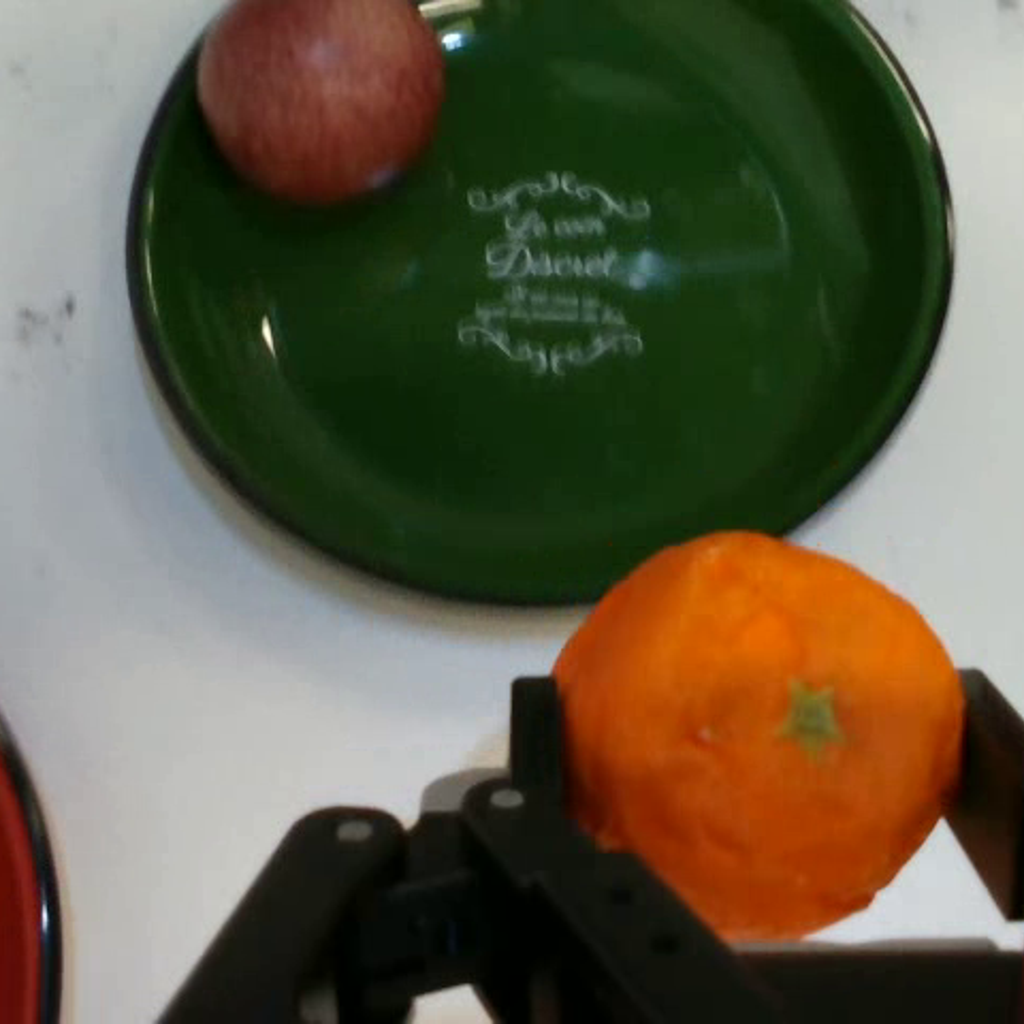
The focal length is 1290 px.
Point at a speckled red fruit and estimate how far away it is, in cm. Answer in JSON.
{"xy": [323, 90], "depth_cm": 34.0}
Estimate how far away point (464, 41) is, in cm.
40.6
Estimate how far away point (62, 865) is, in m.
0.335
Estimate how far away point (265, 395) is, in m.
0.364
